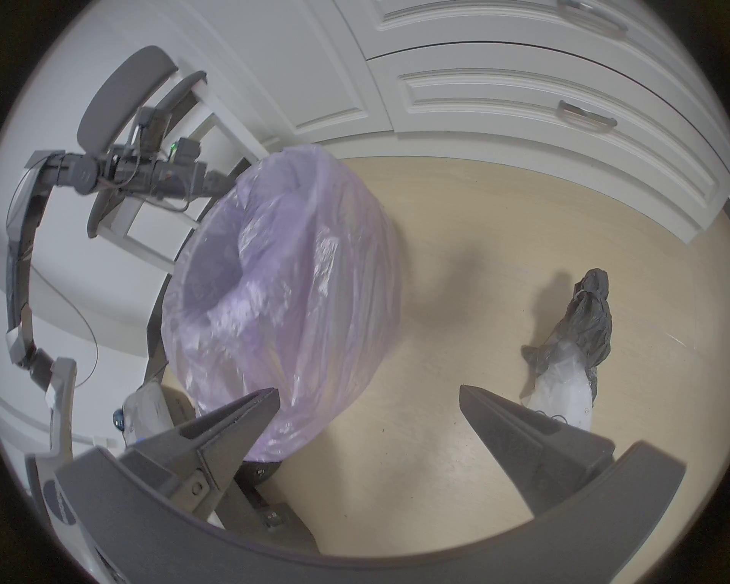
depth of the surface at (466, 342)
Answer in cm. 26.6 cm.
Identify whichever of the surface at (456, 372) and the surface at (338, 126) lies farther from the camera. The surface at (338, 126).
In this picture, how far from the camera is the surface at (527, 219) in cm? 28.4 cm.
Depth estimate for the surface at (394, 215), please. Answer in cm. 40.7 cm.
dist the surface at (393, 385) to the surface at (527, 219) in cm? 37.6 cm.
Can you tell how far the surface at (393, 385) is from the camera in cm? 28.5 cm.
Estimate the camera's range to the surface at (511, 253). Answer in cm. 28.1 cm.
